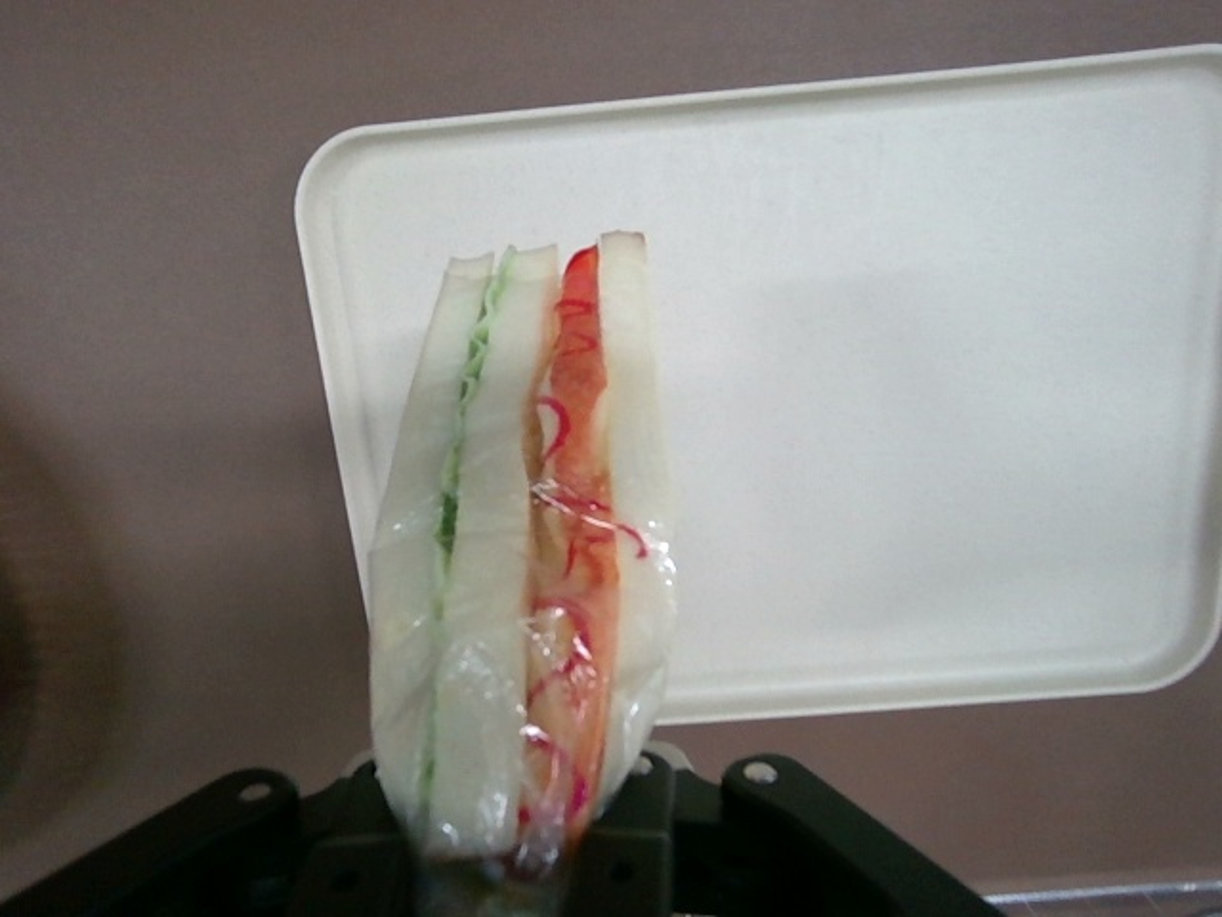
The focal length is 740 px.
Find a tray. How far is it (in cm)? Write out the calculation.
Position in the image: (940, 285)
Endpoints: (754, 90), (814, 712)
Size in the image = sqrt((814 - 754)^2 + (712 - 90)^2) = 625 px
True size: about 27.6 cm
Depth = focal length * true size / size in the image = 740 * 27.6 / 625 = 32.7 cm
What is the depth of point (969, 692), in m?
0.35
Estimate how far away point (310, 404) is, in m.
0.33
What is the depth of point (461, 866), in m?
0.09
